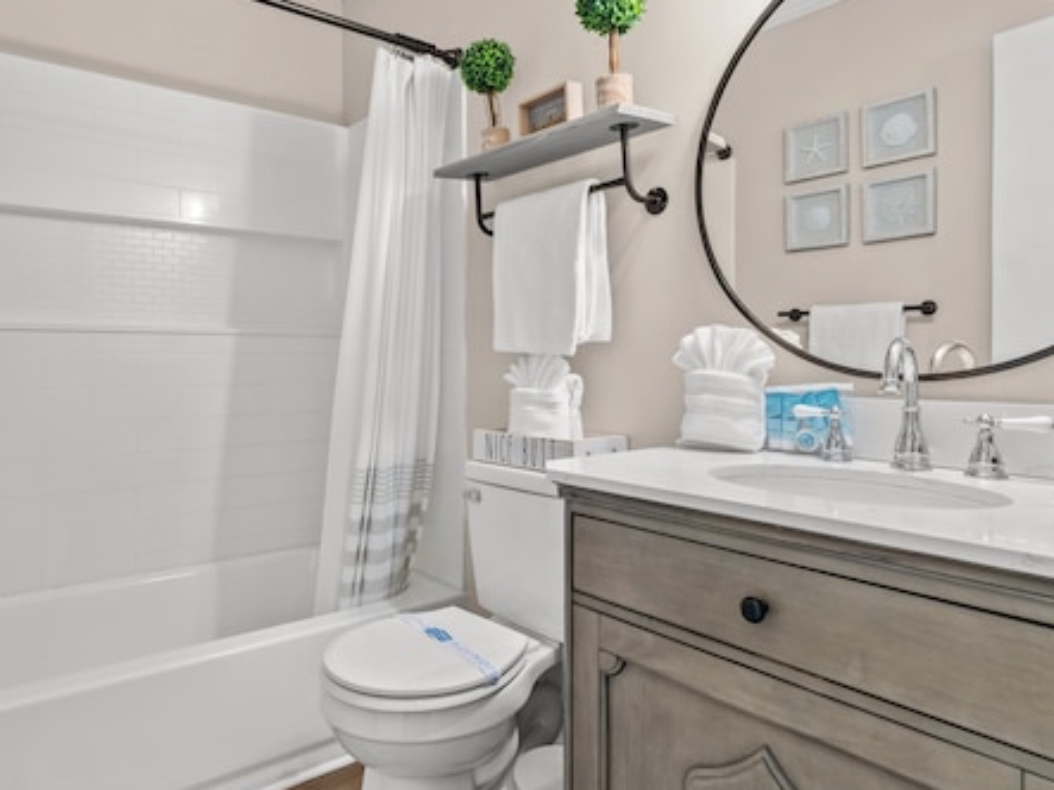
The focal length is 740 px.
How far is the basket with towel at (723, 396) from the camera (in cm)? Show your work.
Endpoints: (723, 325), (723, 451)
True size: about 24.0 cm
Apparent size = 451 - 325 = 126 px
Distance = focal length * true size / apparent size = 740 * 24.0 / 126 = 141.0 cm
